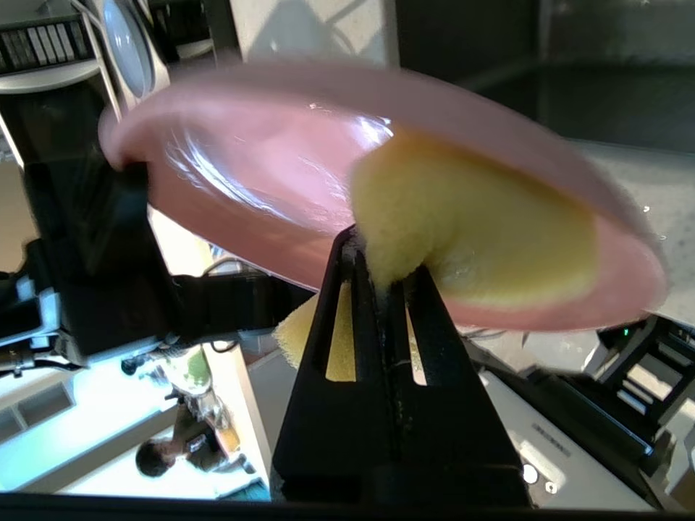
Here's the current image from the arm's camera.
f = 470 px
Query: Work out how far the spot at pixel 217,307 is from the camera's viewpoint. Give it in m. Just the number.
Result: 0.527
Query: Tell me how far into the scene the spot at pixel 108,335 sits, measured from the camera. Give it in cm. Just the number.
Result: 24.9
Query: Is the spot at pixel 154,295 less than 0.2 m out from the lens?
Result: No
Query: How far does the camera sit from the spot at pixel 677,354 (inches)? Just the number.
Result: 38.0
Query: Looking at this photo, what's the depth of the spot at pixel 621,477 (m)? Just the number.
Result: 0.451
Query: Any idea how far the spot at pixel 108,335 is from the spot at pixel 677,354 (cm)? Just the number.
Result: 108.4
